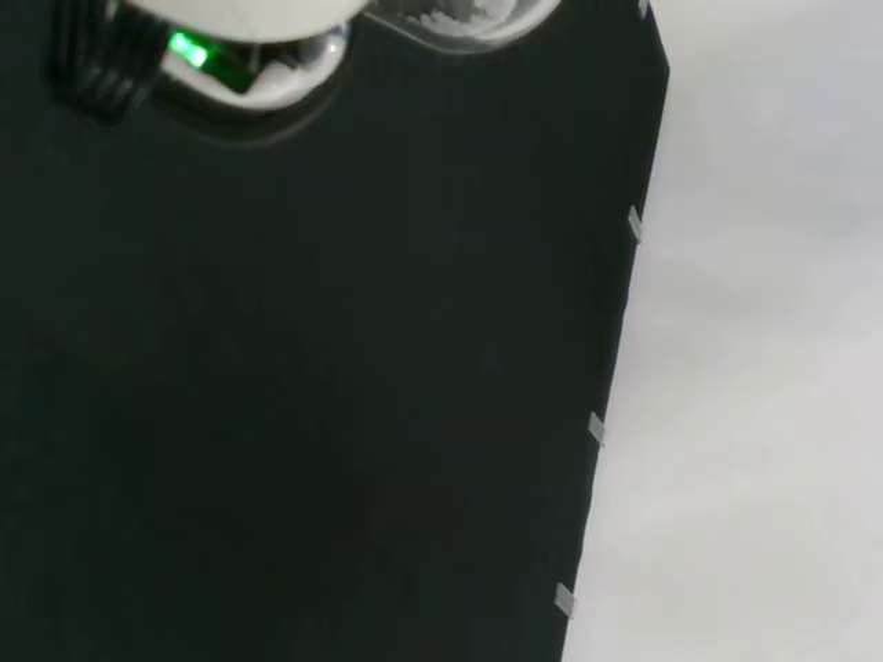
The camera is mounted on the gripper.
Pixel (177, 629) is 0.0 inches above the work surface.
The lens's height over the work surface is 11.5 inches.
